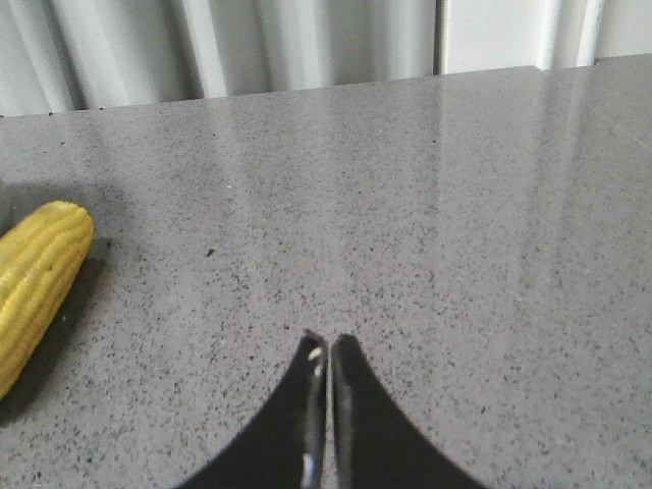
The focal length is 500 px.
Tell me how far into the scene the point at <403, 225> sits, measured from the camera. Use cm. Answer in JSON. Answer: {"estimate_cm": 34.5}
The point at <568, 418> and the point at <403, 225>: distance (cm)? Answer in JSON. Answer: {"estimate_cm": 16.4}
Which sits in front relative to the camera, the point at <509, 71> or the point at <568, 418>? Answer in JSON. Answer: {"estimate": "point at <568, 418>"}
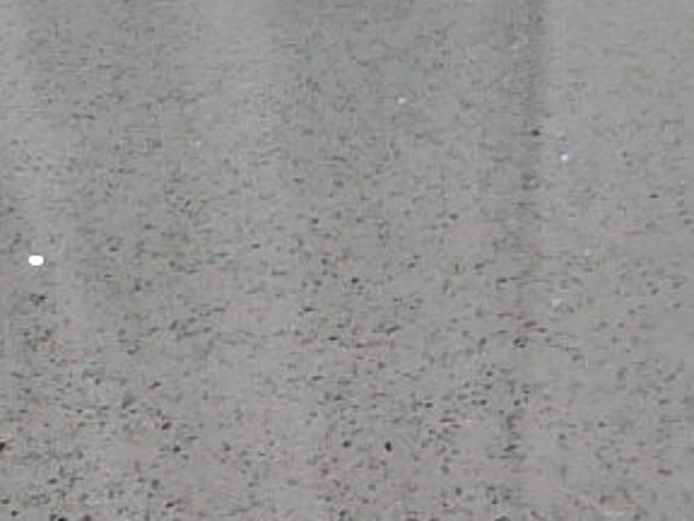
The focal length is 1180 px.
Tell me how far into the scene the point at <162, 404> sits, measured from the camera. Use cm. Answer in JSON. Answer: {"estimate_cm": 33.2}
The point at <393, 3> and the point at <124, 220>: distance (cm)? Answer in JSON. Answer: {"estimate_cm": 20.3}
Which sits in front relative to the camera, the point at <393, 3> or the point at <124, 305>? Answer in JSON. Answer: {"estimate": "point at <124, 305>"}
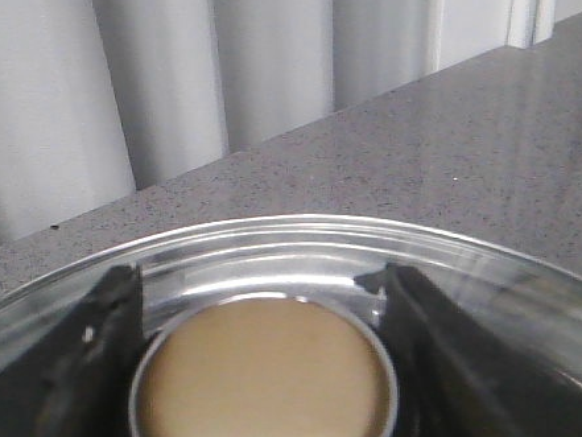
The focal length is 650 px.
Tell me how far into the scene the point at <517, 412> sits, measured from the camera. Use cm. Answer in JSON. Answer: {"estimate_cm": 7.1}
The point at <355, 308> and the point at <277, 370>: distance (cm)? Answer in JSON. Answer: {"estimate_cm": 14.1}
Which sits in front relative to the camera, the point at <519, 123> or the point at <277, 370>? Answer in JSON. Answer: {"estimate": "point at <277, 370>"}
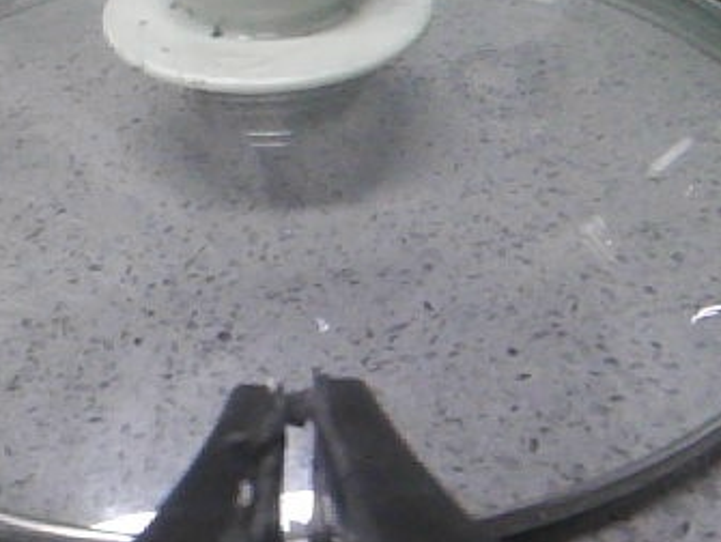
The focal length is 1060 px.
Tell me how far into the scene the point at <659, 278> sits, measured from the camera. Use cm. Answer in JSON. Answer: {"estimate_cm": 20.8}
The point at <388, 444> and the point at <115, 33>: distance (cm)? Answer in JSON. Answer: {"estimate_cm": 14.6}
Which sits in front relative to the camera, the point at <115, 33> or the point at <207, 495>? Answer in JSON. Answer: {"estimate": "point at <207, 495>"}
